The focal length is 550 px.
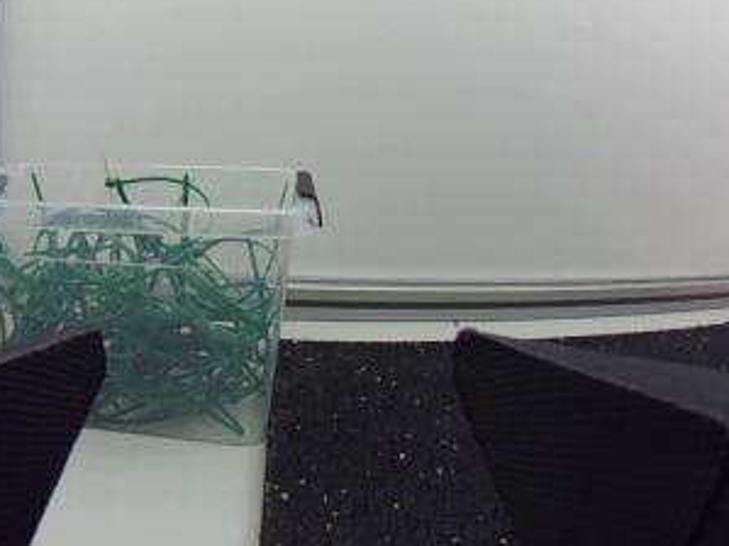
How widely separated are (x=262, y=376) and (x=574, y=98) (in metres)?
0.504

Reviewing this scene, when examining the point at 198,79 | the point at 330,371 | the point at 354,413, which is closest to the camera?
the point at 354,413

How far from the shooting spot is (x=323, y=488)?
1.068ft

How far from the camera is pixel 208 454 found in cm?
36.3

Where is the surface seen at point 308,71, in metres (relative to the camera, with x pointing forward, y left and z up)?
(0.575, 0.058, 0.220)

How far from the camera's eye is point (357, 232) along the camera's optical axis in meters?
0.640

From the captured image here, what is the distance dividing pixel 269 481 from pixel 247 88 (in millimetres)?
420

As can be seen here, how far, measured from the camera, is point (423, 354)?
1.707 feet

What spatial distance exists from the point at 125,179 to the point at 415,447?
327 mm

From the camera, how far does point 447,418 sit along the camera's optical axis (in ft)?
1.367

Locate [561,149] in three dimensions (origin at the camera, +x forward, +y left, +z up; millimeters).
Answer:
(643, -248, 144)

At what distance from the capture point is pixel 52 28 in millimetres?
514

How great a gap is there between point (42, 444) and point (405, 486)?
284 mm

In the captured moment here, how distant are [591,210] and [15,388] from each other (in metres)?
0.700

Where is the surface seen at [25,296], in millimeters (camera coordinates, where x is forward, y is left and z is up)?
(315, 220, -21)

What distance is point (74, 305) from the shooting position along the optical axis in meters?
0.320

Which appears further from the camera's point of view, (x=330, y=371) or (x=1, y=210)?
(x=330, y=371)

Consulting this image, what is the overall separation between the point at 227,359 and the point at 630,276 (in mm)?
585

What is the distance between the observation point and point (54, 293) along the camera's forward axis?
315 millimetres

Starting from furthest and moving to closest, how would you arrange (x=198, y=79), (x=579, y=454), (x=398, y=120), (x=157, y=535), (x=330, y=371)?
(x=398, y=120) → (x=198, y=79) → (x=330, y=371) → (x=157, y=535) → (x=579, y=454)

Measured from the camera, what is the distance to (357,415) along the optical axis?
16.24 inches

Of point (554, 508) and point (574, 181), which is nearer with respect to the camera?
point (554, 508)

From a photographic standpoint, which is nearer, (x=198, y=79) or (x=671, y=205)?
(x=198, y=79)
